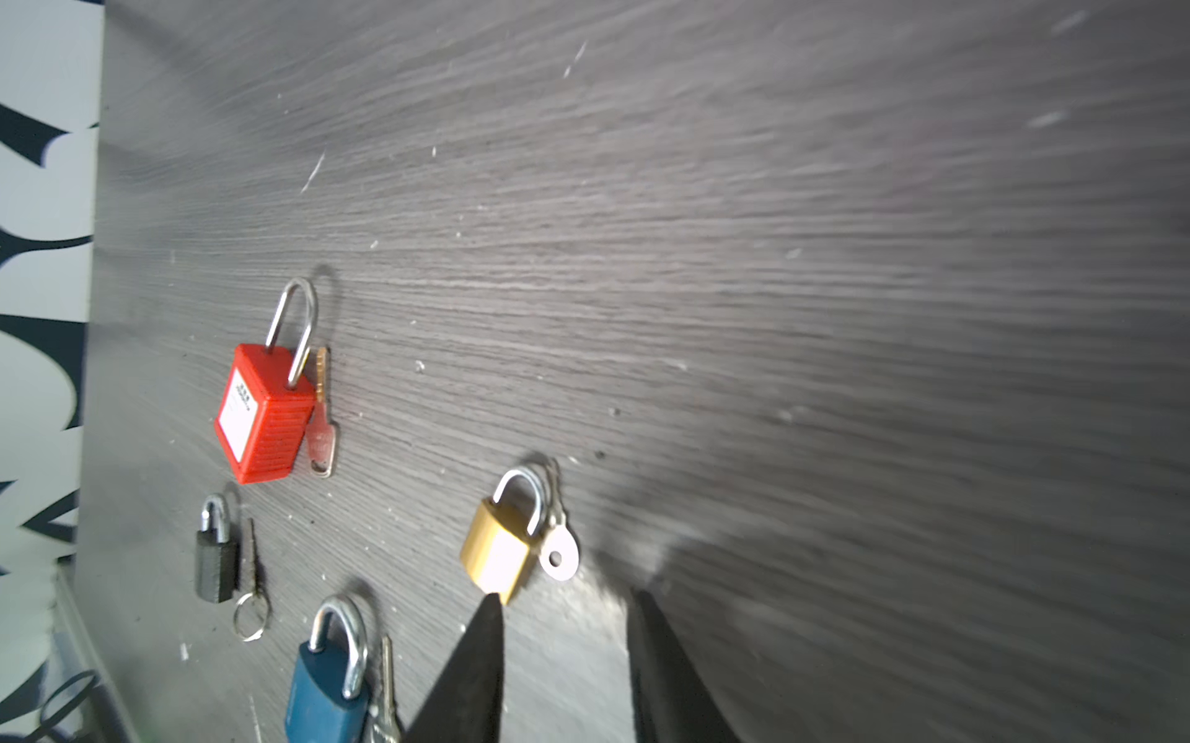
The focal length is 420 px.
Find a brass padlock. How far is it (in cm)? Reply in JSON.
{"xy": [502, 543], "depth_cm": 11.5}
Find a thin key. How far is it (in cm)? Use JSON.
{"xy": [386, 721], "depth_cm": 15.3}
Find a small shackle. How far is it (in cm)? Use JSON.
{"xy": [303, 285], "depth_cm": 17.3}
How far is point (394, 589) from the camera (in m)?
0.154
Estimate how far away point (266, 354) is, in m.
0.189
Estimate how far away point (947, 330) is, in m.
0.074
